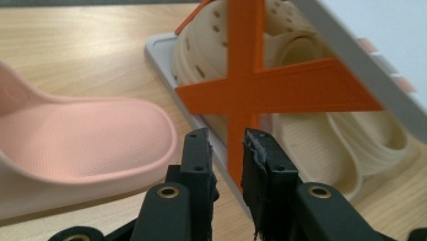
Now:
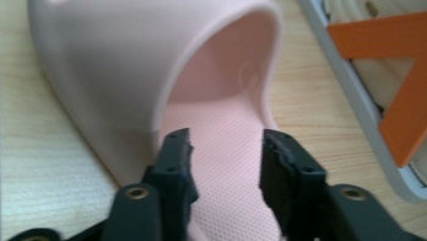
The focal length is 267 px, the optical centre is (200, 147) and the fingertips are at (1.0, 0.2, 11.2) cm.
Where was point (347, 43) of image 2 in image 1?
[191, 102]
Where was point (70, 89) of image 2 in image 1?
out of view
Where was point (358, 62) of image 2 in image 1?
[204, 115]
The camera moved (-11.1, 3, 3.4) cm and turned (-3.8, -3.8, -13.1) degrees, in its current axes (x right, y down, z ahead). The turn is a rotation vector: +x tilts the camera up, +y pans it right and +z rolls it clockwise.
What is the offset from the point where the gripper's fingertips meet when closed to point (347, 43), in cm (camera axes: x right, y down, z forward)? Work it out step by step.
Match in image 1: (191, 102)
Lens distortion: small
With the camera's turn undone = (191, 102) rotated by (3.8, 3.8, 13.1) degrees = (221, 85)
Parallax in x = 221 − 347 = -126 px
Pixels from centre = 221 − 200 = 21 px
Depth = (focal length × move right − pixels from centre × move ahead) / parallax = (267 × (-11.1) − 21 × 3.4) / (-126) = (-2963.7 − 71.4) / (-126) = -3035.1 / (-126) = 24.1 cm
Right of the camera ≈ 13.5 cm
Down from the camera ≈ -9.4 cm
Offset = (right, down, depth) − fingertips = (13.5, -9.4, 24.1) − (1.0, 0.2, 11.2) = (12.5, -9.6, 12.9) cm
Between the fingers? no
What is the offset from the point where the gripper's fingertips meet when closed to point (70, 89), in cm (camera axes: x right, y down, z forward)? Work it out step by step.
Match in image 1: out of view, so can't triangulate
Depth by eye ≈ 13.0 cm
Right of the camera = (x − centre x) × depth / focal length = (70 − 200) × 13.0 / 267 = -6.3 cm
Down from the camera = (y − centre y) × depth / focal length = (89 − 147) × 13.0 / 267 = -2.8 cm
Offset = (right, down, depth) − fingertips = (-6.3, -2.8, 13.0) − (1.0, 0.2, 11.2) = (-7.3, -3.0, 1.8) cm
Between the fingers? no
